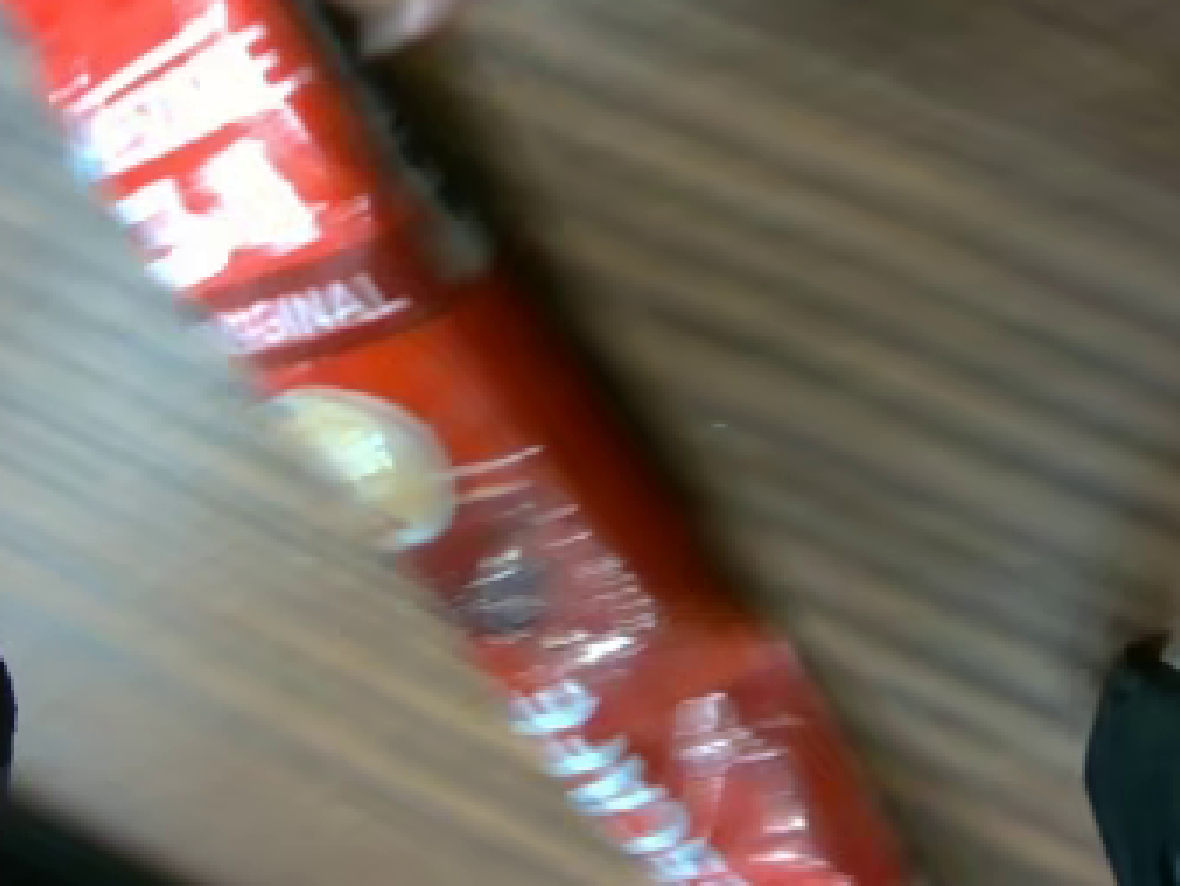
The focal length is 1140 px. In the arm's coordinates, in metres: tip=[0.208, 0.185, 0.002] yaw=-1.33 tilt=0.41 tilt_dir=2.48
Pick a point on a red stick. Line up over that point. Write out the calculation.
Red stick: pixel (390, 450)
Spot straight below the gripper: (567, 662)
Offset right in the picture ≈ -0.015 m
Offset up in the picture ≈ 0.021 m
Picture right, in the arm's axes = (cos(yaw), sin(yaw)) = (cos(-1.33), sin(-1.33)) = (0.238, -0.971)
Picture up, in the arm's axes = (-sin(yaw), cos(yaw)) = (0.971, 0.238)
Move = offset right × picture right + offset up × picture up = -0.015 × (0.238, -0.971) + 0.021 × (0.971, 0.238) = (0.017, 0.020) m
Target = tip + move = (0.208, 0.185) + (0.017, 0.020) = (0.225, 0.205) m
Length of the move = √(0.017² + 0.020²) = 0.026 m
Lined up to begin with (within 0.02 m)? 0.026 ≥ 0.02, so no
